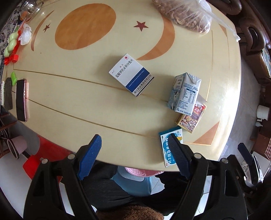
Query: Is the separation between the white-and-blue medicine box at [131, 74] and the camera under 9 centimeters?
Result: no
Query: i need the depth for the light-blue cartoon box at [164, 147]
Result: 24.9 centimeters
Query: i need the depth for the brown snack box at [191, 118]
Result: 24.2 centimeters
Query: How far would I have to move to get from the light-blue cartoon box at [164, 147] to the white-and-blue medicine box at [131, 74] in a straight line?
Result: 19.5 centimeters
Query: Find the real distance, not the image one, between the milk carton at [185, 94] and the brown snack box at [191, 118].
Result: 9.1 centimeters
Query: How far is the point at [151, 32] from the cream table at [76, 94]?
Result: 25.9 centimeters
